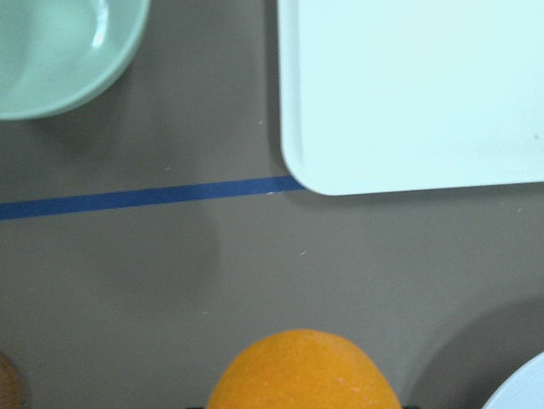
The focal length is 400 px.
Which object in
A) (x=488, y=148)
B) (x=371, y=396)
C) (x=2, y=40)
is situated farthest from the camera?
(x=488, y=148)

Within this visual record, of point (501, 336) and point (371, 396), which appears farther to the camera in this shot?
point (501, 336)

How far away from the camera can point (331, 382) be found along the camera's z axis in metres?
0.13

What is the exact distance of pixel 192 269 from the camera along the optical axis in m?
0.26

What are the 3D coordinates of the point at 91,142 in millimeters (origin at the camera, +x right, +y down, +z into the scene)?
(-111, -38, 245)

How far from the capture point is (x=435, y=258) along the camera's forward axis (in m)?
0.28

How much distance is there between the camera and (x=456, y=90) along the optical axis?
0.27 meters

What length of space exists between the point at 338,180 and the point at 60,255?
0.18 m

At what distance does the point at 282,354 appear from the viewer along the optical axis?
13.9 cm

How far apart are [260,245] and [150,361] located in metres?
0.10

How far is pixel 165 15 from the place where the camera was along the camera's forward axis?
0.25 meters

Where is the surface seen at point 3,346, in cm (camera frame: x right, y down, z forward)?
(-16.5, 8.7, 24.2)

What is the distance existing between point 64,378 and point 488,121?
0.33 metres

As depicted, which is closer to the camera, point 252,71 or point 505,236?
point 252,71

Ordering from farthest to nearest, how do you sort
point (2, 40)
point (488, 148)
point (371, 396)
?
point (488, 148)
point (2, 40)
point (371, 396)

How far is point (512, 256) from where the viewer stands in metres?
0.28

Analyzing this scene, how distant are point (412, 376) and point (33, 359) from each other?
0.25 metres

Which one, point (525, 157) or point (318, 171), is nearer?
point (318, 171)

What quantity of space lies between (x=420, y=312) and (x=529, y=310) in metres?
0.08

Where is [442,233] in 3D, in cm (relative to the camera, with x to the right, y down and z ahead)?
(11.8, 2.0, 27.5)

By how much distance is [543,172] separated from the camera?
0.894ft

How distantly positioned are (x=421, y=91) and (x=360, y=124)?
4.8 centimetres

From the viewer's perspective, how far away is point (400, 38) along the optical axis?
0.26m
